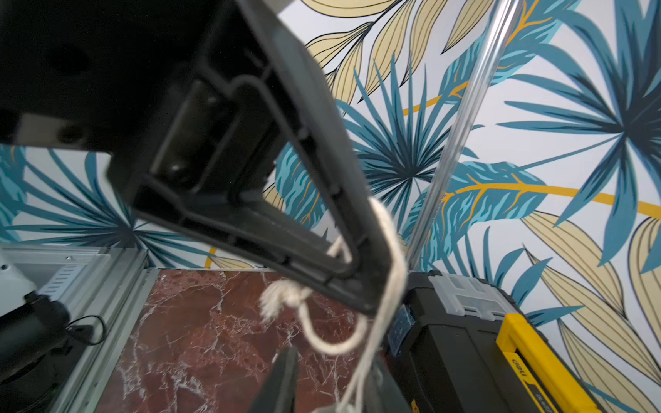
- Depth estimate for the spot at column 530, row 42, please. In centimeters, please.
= 54.9
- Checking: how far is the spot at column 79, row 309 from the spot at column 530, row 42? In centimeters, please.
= 99.3
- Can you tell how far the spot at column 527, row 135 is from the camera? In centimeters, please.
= 53.9
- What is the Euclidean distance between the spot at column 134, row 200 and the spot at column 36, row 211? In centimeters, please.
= 71.2
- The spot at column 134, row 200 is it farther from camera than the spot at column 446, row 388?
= No
